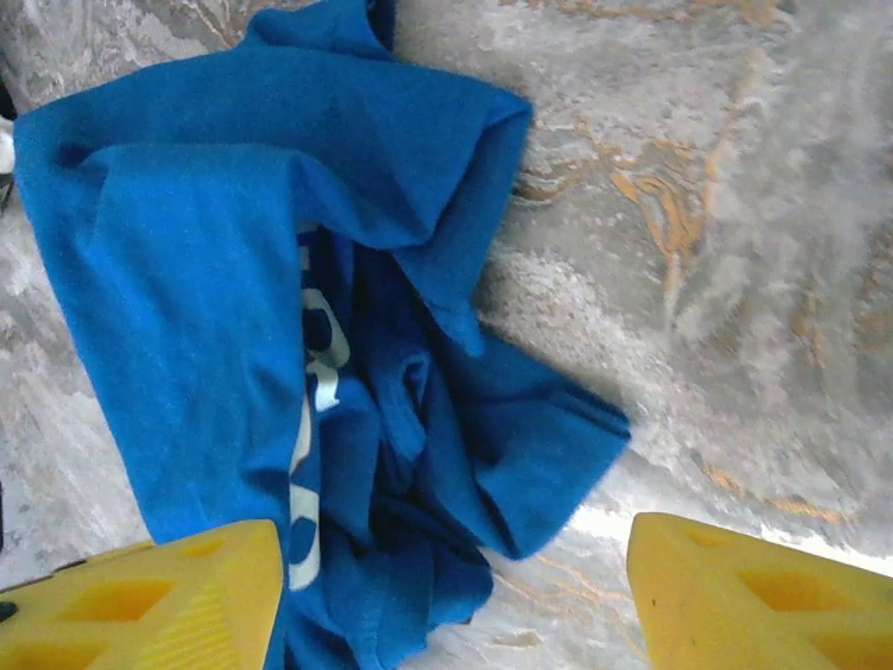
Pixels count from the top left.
- lens-to-royal-blue t-shirt seen at (209, 279) distance: 14 cm
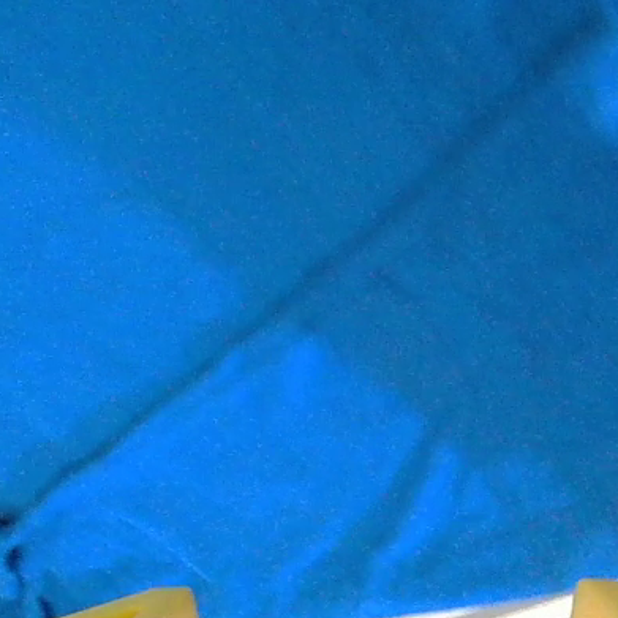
- lens-to-hem seen at (392, 606) distance: 27 cm
